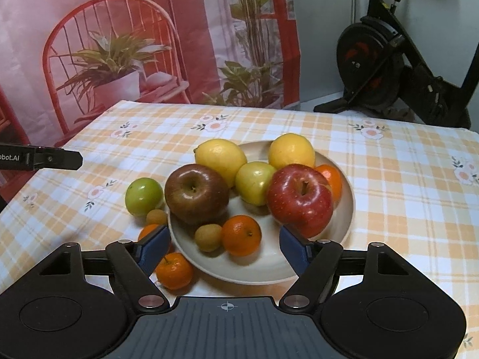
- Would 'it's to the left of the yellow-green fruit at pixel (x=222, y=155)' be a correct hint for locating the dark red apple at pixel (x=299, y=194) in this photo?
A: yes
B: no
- B
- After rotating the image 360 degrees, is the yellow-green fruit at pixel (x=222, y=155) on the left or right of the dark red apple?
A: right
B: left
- B
